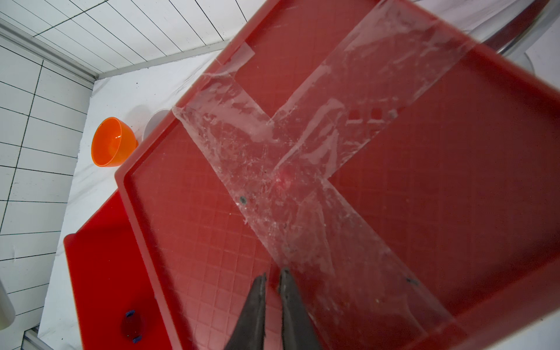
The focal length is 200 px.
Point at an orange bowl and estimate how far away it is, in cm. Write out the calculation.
Position in the image: (106, 143)
Edge pixels: (95, 164), (126, 125)
Span in pixels = √((126 - 95)² + (164 - 125)²) = 50 px
Physical span ≈ 11.5 cm
Distance = focal length × physical span / span in pixels = 200 × 11.5 / 50 = 46.0 cm
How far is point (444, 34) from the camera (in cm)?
9.4
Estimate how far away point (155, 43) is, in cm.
49.3
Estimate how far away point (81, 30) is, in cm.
47.6
